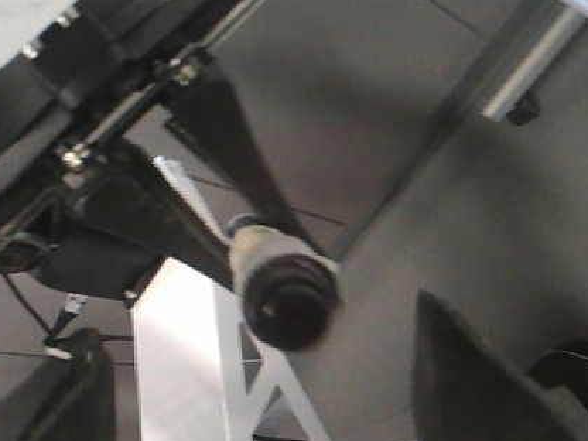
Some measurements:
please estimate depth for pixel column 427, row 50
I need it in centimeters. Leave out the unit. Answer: 102.7
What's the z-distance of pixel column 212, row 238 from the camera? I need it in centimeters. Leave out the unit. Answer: 21.7
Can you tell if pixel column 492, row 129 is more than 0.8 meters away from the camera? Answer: yes
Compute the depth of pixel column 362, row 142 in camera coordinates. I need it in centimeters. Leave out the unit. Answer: 110.7
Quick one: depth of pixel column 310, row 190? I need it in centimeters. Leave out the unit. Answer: 113.1
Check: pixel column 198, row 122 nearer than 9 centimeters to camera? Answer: no
